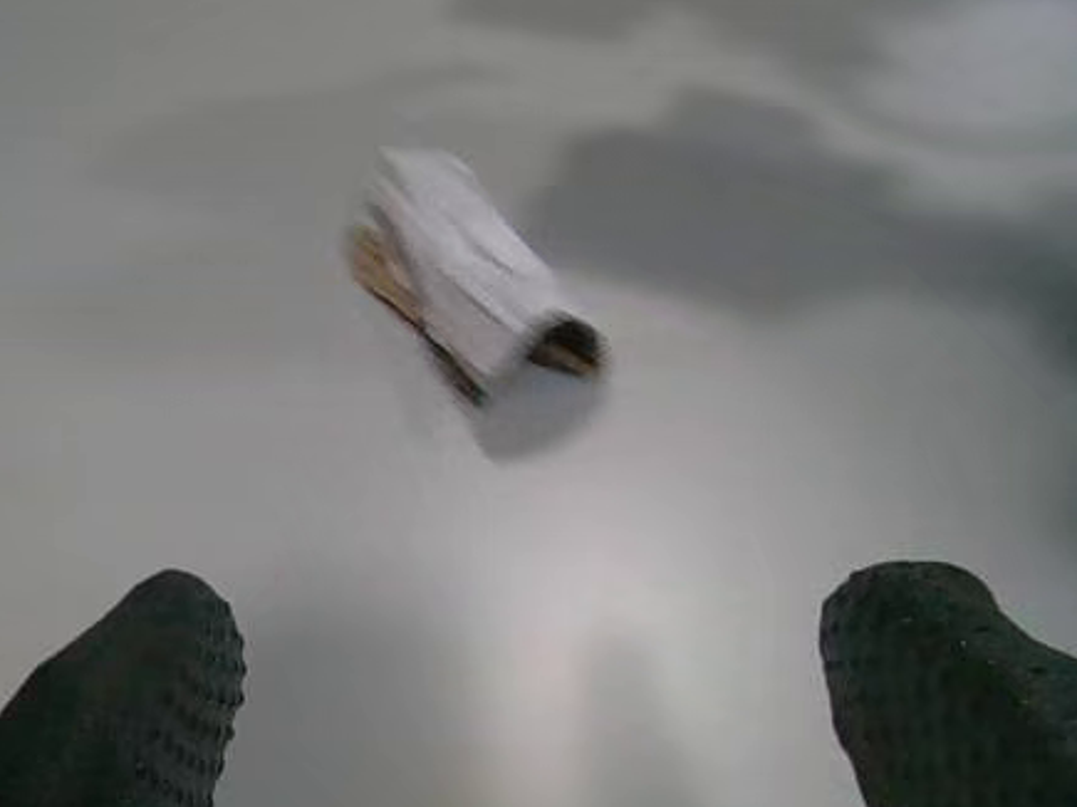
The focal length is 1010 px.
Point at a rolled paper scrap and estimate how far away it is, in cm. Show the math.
Position in the image: (469, 276)
Edge pixels: (412, 325), (520, 239)
Span in the image = sqrt((520 - 412)**2 + (325 - 239)**2) = 138 px
Real span ~ 3.6 cm
Distance from the camera = focal length * real span / span in the image = 1010 * 3.6 / 138 = 26.3 cm
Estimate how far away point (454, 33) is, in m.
0.367
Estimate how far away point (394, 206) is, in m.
0.277
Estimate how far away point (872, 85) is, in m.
0.320
